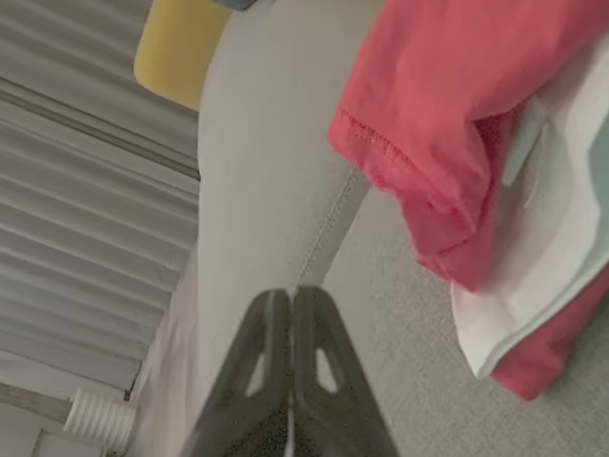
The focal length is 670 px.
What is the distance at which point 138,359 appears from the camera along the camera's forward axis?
14.172ft

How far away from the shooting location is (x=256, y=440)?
7.4 cm

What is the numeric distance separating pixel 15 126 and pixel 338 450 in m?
4.02

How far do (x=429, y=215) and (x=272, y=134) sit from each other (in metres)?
0.69

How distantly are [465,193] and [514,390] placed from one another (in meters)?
0.06

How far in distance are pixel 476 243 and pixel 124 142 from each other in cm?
380.6

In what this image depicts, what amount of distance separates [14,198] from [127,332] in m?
1.08

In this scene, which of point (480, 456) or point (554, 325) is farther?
point (480, 456)

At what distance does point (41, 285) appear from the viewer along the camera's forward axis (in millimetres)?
4058

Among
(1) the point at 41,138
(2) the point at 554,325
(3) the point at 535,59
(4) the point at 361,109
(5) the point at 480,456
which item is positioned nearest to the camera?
(3) the point at 535,59

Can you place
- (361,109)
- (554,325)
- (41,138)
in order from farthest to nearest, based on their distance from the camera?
1. (41,138)
2. (361,109)
3. (554,325)

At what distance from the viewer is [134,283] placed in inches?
162.60

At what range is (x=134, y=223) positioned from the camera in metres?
3.98

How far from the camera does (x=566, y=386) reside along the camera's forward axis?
19.9 centimetres

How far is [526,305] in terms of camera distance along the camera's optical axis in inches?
7.88

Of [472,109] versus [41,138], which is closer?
[472,109]

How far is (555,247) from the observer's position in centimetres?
19.5

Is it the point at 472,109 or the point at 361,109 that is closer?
the point at 472,109

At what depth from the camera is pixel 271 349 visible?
8.8 centimetres

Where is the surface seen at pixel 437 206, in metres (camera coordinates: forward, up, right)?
(0.216, 0.007, 0.043)

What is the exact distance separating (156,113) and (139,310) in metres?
1.26

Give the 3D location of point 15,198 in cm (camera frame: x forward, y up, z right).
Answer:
(385.3, 17.3, -169.2)

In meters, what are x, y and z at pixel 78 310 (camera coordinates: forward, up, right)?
(4.147, -0.521, -1.427)
